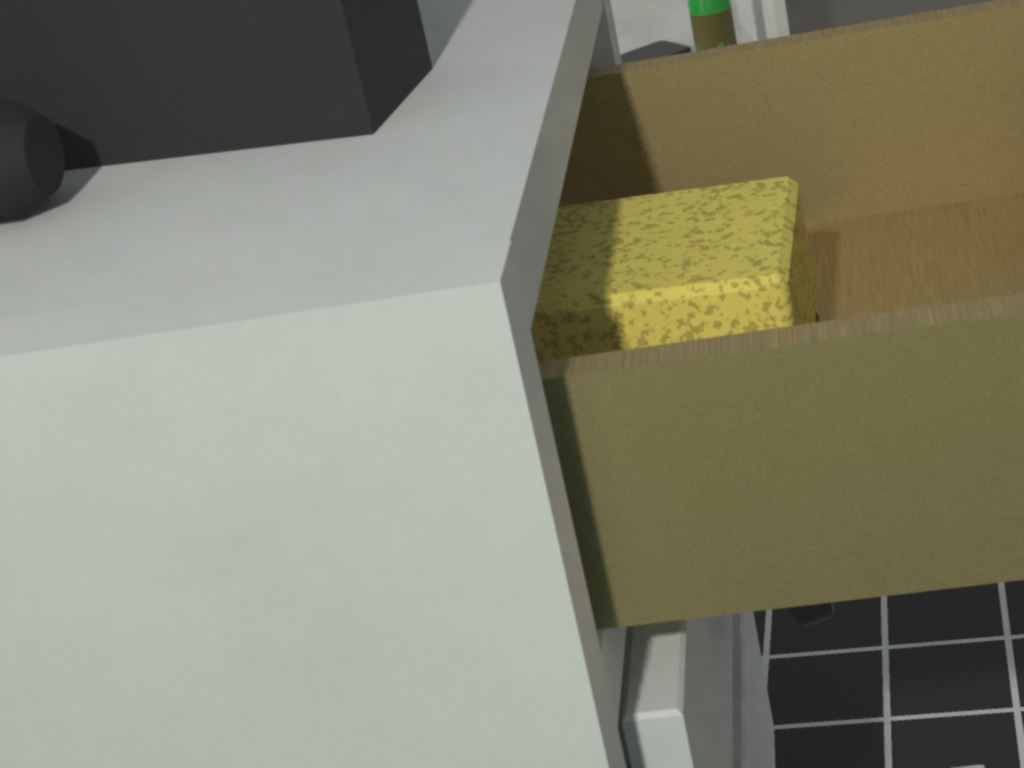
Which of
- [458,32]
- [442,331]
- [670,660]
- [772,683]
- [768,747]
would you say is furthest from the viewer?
[772,683]

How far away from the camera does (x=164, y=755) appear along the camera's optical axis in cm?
36.1

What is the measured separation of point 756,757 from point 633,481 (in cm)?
19.9

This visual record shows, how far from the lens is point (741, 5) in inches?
96.66

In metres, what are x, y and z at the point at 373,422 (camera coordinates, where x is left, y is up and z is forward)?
(0.023, -0.006, 0.326)

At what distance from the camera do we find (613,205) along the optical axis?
1.492ft

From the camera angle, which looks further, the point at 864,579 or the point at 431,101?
the point at 431,101

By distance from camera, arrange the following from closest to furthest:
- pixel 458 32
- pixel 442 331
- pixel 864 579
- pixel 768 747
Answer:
pixel 442 331
pixel 864 579
pixel 458 32
pixel 768 747

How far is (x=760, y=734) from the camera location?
0.556m

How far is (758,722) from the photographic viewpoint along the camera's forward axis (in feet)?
1.822

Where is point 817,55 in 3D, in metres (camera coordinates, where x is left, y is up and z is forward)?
(-0.079, 0.085, 0.507)

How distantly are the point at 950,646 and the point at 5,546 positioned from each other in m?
0.549

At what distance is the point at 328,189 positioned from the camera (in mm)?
375

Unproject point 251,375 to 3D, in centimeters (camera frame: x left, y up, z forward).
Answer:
(4.3, 0.1, 32.4)

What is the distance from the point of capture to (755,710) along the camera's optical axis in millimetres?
551

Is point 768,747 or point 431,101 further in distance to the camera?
point 768,747

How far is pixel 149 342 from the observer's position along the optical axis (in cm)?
32.3

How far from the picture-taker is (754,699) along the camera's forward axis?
1.813 feet

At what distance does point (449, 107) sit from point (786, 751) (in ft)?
1.427

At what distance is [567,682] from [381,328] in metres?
0.074

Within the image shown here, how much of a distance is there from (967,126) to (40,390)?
10.94 inches

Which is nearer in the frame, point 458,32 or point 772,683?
point 458,32

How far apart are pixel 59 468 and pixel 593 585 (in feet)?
0.334
